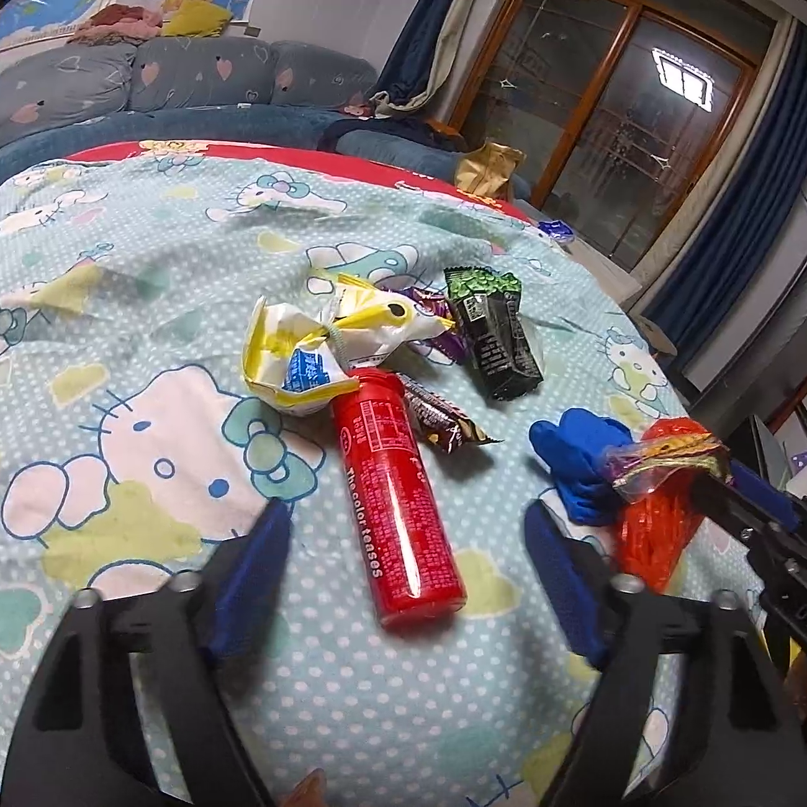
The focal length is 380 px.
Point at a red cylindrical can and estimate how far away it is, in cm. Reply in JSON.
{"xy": [412, 573], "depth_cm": 10.0}
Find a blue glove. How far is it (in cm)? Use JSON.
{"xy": [571, 446], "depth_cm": 16.5}
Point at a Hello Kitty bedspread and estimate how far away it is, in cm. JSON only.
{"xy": [92, 435], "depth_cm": 11.1}
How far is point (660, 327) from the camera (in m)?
1.71
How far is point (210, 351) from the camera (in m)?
0.15
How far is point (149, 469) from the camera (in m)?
0.11
